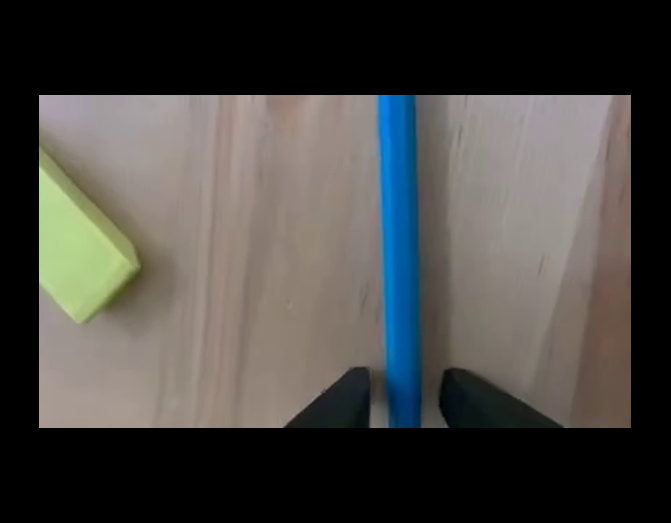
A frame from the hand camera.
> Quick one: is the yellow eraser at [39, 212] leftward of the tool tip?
Yep
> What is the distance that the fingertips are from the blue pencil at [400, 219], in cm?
4.1 cm
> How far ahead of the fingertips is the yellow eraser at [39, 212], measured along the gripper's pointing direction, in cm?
0.8 cm
